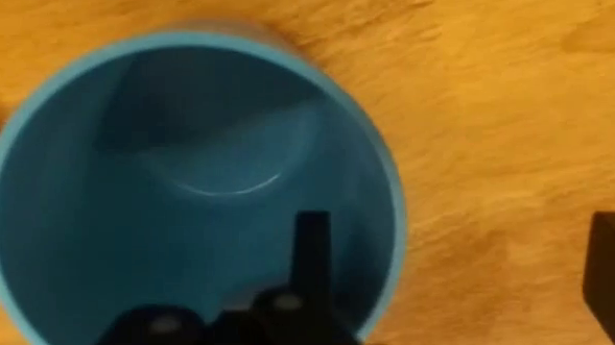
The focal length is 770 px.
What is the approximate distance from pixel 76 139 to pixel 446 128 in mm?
106

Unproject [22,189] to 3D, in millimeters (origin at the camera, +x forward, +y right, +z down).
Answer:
(154, -56, 3)

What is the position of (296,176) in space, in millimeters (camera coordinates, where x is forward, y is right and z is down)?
(228, -3, 1)

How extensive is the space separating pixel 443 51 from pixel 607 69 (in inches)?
1.97

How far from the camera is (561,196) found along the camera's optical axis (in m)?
0.239

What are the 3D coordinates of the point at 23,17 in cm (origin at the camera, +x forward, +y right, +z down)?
(21.2, -7.7, -4.3)

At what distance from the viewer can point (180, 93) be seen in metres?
0.221

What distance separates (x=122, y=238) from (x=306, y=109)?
0.211 feet

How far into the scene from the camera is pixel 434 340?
25.7 cm

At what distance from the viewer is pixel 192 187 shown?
0.759 ft

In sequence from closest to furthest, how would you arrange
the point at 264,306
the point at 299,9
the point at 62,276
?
1. the point at 264,306
2. the point at 62,276
3. the point at 299,9

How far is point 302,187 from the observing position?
0.223 metres

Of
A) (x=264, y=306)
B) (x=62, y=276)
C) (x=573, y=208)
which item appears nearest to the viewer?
(x=264, y=306)

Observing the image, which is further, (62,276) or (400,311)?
(400,311)

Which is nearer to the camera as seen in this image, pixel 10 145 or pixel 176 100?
pixel 10 145

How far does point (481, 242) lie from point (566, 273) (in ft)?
0.104

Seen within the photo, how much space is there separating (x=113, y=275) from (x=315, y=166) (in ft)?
0.215

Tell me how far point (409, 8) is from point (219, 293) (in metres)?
0.095

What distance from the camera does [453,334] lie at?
256mm

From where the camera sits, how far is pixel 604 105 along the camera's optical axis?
22.9 centimetres

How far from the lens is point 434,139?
0.231 m

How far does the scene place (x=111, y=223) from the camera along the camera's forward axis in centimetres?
19.9
